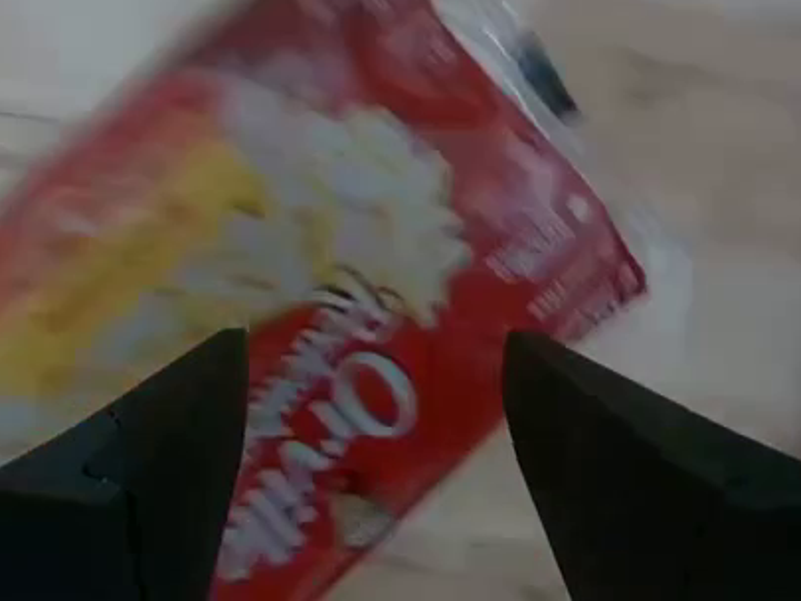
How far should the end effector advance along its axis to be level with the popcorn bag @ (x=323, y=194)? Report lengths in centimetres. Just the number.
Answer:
2.9
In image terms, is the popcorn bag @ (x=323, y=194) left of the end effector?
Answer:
Yes
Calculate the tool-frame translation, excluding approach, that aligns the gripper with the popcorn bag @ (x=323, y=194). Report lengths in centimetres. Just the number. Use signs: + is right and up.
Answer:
[-1.0, 2.2]
